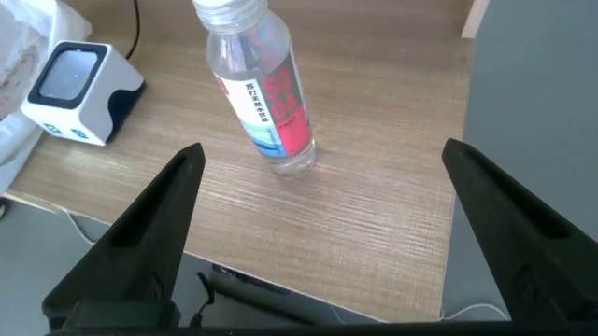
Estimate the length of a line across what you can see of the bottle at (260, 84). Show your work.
Real size ~ 5.2 cm
Edge pixels: (224, 93), (297, 75)
Size in pixels = sqrt((297 - 224)**2 + (93 - 75)**2) = 75 px
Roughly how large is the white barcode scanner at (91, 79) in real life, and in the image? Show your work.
Real size ~ 13.5 cm
Edge pixels: (60, 136), (111, 46)
Size in pixels = sqrt((111 - 60)**2 + (136 - 46)**2) = 103 px
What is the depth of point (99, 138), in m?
0.375
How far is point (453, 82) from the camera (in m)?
0.357
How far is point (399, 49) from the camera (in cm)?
39.9
